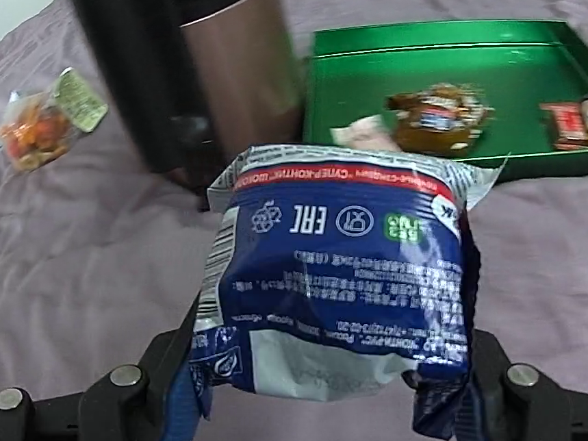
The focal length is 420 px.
Operator: narrower than 5 cm, the blue snack bag? Yes or no?
Robot: no
Operator: Of the blue snack bag and the dark canister, which sits deeper in the scene? Use a full sentence.
Robot: Comparing the blue snack bag with the dark canister, the object at greater depth is the dark canister.
Operator: I want to know how far the green tray at (x=439, y=48) is from the dark canister at (x=192, y=20). (in cm) Use a full sentence.
Robot: The dark canister lies at a distance from the green tray of about 30.1 cm.
